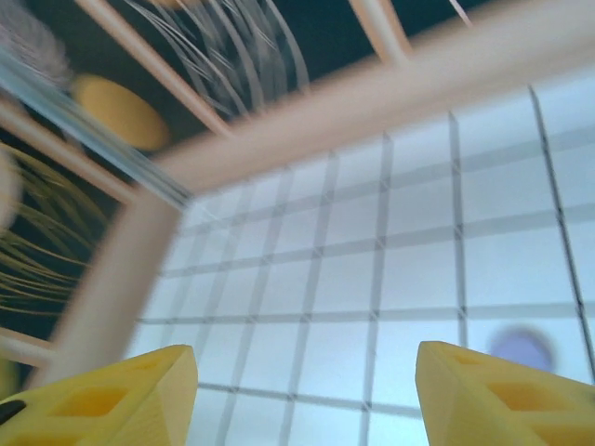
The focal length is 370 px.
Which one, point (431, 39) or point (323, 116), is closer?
point (431, 39)

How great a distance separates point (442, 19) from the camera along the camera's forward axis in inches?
17.88

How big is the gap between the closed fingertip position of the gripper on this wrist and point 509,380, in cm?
4.5

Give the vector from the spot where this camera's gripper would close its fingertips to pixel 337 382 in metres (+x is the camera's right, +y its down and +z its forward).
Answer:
(0.044, 0.145, 0.328)

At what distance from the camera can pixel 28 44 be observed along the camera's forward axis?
622 millimetres

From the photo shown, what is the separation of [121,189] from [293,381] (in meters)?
0.596

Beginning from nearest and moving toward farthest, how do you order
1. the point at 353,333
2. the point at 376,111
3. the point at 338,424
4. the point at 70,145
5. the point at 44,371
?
the point at 338,424 < the point at 353,333 < the point at 376,111 < the point at 44,371 < the point at 70,145

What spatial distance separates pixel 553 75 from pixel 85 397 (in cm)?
58.8

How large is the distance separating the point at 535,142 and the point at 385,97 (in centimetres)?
22.3

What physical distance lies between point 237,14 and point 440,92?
1.017 ft

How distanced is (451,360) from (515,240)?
37.1cm

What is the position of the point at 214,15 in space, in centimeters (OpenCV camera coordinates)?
(-11.7, -29.7, 51.2)

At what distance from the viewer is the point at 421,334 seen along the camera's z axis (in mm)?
394

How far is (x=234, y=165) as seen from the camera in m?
0.794

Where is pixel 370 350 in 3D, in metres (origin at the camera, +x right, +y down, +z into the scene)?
(0.084, 0.142, 0.419)

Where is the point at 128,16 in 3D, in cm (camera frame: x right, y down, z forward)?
(-25.0, -31.2, 53.8)

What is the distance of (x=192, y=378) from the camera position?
0.093m

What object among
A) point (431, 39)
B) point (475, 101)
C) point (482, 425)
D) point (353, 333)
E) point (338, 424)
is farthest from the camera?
point (475, 101)

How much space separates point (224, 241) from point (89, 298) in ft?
0.966

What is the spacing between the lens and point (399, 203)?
1.660 ft

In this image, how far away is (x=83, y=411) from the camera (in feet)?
0.231

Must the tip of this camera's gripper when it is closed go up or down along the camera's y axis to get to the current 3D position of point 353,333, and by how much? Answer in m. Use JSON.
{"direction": "down", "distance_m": 0.094}

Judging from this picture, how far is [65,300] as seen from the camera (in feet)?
2.259

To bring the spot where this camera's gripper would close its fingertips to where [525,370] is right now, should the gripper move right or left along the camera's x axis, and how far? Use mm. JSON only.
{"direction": "right", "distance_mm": 43}

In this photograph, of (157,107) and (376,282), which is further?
(157,107)

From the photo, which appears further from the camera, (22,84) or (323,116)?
(22,84)

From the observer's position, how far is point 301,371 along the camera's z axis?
1.498ft
